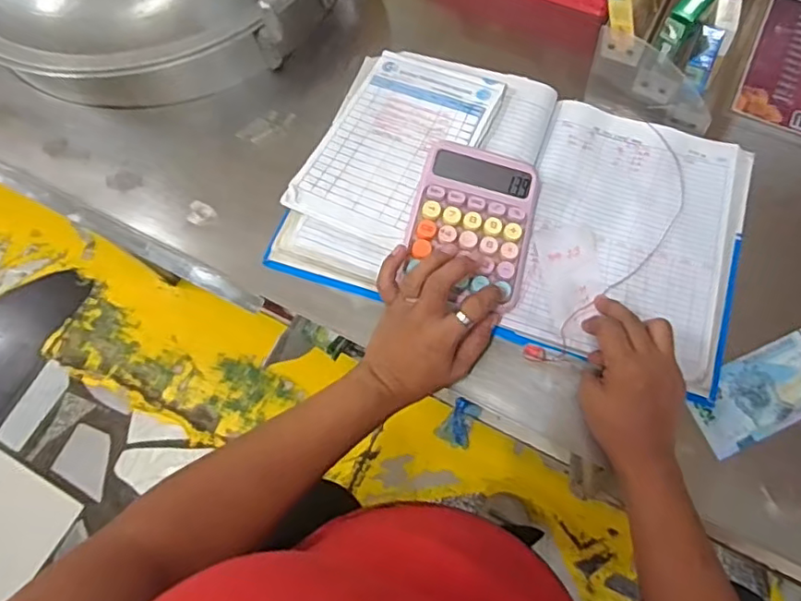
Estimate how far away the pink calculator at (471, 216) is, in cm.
54.1
